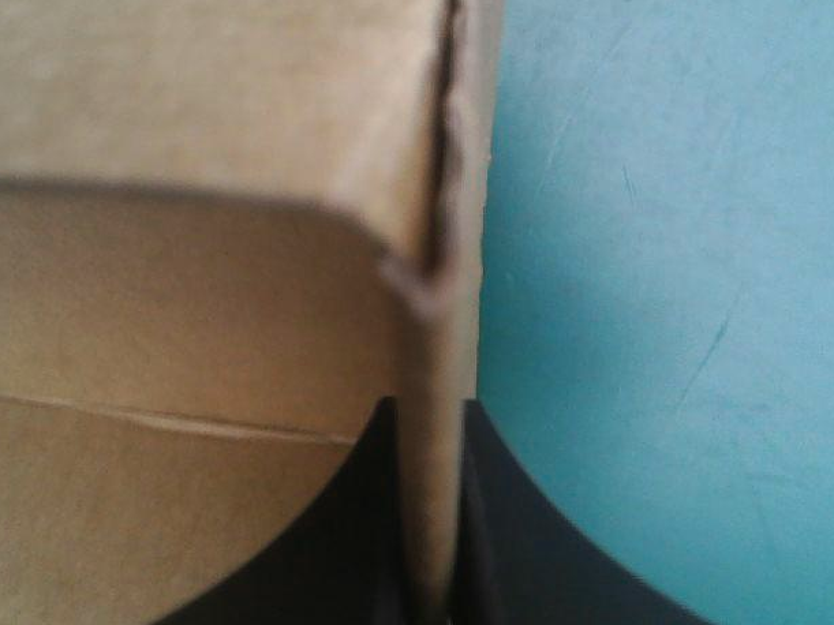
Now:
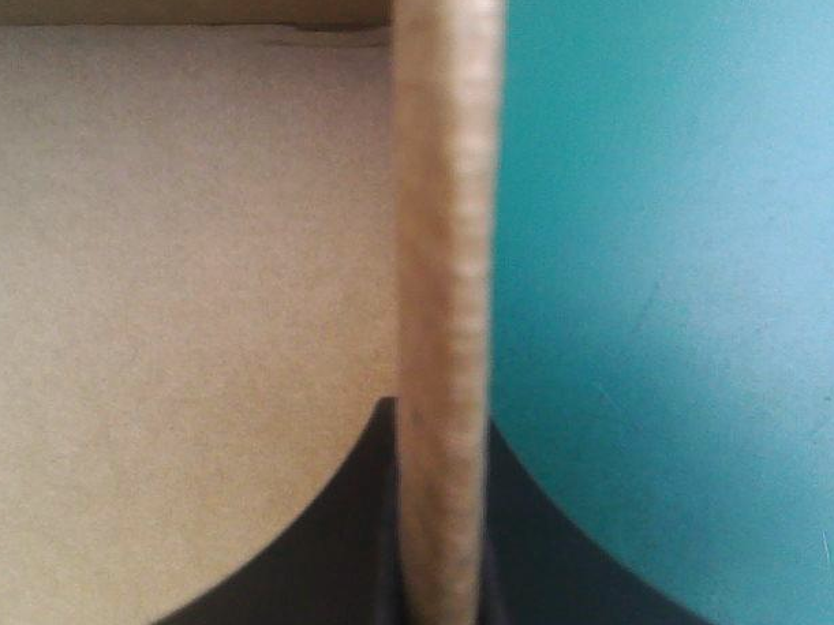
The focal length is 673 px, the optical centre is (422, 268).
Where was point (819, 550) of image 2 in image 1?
[632, 185]
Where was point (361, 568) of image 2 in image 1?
on the gripper
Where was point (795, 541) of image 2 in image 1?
[603, 180]
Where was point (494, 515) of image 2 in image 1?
on the gripper
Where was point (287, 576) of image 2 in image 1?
on the gripper
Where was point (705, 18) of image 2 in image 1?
out of view
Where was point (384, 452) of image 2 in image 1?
on the gripper
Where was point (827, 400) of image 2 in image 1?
out of view
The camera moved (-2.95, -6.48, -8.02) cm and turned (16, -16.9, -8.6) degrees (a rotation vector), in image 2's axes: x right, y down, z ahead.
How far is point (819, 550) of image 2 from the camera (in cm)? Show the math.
In image 1: (632, 185)
Lens distortion: small
With the camera's turn undone = (632, 185) rotated by (-16, 16.9, 8.6) degrees = (882, 432)
Shift in y = 432 - 550 = -118 px
Pixels from centre = 432 - 268 = 164 px
Depth = (focal length × move down - pixels from centre × move ahead) / shift = (673 × (-6.48) - 164 × (-8.02)) / (-118) = (-4361.04 - (-1315.28)) / (-118) = -3045.76 / (-118) = 25.8 cm
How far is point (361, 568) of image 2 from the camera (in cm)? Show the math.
In image 1: it moves with the camera, so can't triangulate
Depth by eye ≈ 6.9 cm
